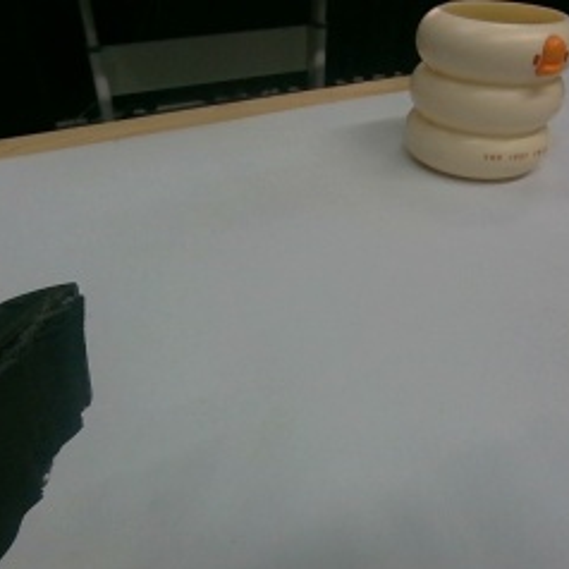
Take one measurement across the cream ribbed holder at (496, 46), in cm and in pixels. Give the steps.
True size ≈ 9.8 cm
Opposite edges: (411, 81), (563, 98)
Apparent size = sqrt((563 - 411)^2 + (98 - 81)^2) = 153 px
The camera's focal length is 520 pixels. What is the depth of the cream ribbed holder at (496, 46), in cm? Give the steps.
Depth = focal length * true size / apparent size = 520 * 9.8 / 153 = 33.3 cm
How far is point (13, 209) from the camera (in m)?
0.323
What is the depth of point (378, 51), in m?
1.962
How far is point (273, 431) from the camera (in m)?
0.195
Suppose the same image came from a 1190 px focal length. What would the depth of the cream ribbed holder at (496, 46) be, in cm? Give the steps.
Depth = focal length * true size / apparent size = 1190 * 9.8 / 153 = 76.2 cm
